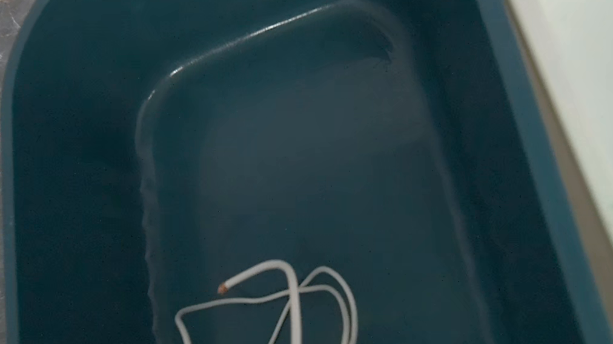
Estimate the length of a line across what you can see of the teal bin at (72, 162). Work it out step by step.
Real size ≈ 16.6 cm
Edges: (5, 224), (567, 207)
Apparent size = √((567 − 5)² + (224 − 207)²) = 562 px
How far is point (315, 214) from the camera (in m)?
0.172
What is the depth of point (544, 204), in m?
0.091
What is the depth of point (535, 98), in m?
0.094
